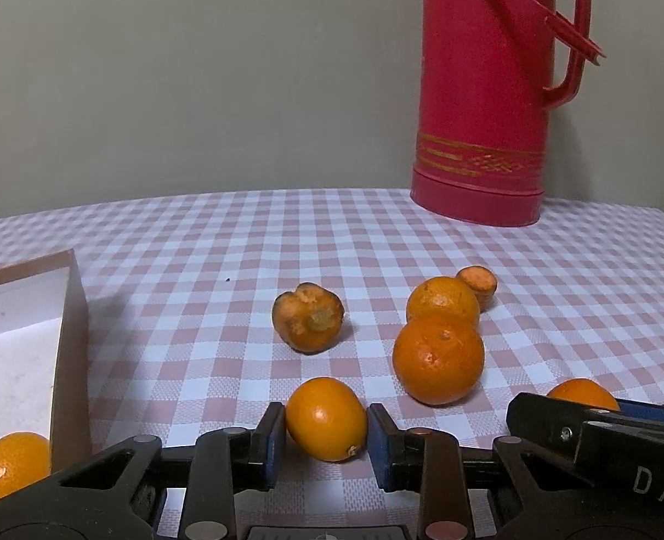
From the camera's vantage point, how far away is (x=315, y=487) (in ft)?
0.449

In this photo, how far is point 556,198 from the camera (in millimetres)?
534

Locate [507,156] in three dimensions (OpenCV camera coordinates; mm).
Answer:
(170, -115, 365)

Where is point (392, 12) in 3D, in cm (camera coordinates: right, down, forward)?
(7.4, -31.5, 42.4)

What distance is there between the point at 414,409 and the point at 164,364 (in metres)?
0.129

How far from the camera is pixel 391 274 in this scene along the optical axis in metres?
0.291

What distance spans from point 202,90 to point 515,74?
0.352 metres

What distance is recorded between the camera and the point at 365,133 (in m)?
0.490

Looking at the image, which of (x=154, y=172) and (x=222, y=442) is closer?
(x=222, y=442)

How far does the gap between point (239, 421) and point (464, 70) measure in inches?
13.96

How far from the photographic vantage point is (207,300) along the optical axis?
0.845 feet

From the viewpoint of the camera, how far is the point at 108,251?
330mm

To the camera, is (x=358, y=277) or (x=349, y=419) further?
(x=358, y=277)

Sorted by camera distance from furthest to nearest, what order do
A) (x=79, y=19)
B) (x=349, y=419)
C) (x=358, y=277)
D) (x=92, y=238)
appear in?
1. (x=79, y=19)
2. (x=92, y=238)
3. (x=358, y=277)
4. (x=349, y=419)

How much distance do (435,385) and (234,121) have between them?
42.0cm

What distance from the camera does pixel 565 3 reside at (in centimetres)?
40.9

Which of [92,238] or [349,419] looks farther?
[92,238]

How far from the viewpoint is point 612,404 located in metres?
0.128

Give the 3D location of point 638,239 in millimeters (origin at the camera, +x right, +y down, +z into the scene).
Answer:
(371, -48, 395)

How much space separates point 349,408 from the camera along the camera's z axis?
0.138m

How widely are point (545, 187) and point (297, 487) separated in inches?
21.45

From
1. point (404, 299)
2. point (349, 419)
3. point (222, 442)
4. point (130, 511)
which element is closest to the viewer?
point (130, 511)

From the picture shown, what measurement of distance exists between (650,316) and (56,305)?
1.391ft
